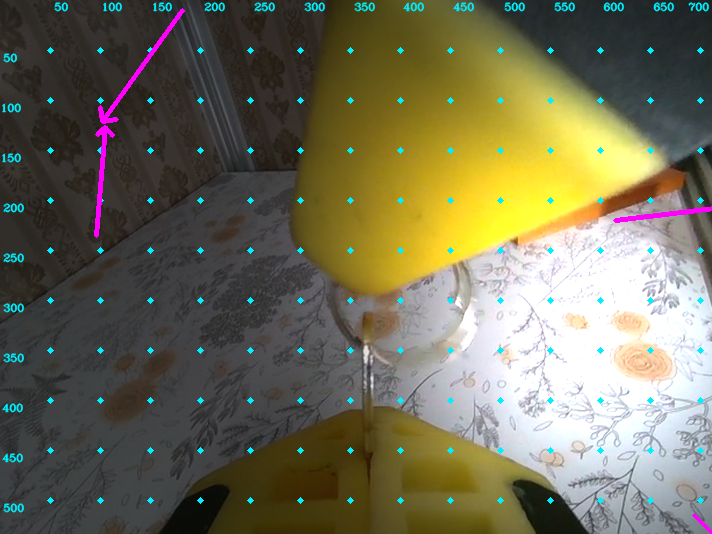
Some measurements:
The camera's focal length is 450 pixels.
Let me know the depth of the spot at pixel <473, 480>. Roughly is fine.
0.07 meters.

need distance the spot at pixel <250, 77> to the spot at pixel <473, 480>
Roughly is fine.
0.82 meters.

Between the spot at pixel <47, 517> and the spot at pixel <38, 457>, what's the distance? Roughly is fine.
0.06 meters.

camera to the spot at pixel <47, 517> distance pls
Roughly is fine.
0.30 meters.

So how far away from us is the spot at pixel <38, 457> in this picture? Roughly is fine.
0.35 meters.

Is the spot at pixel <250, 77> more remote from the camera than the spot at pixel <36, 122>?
Yes.

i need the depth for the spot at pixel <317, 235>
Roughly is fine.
0.06 meters.

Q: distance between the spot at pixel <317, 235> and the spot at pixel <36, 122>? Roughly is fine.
0.67 meters.

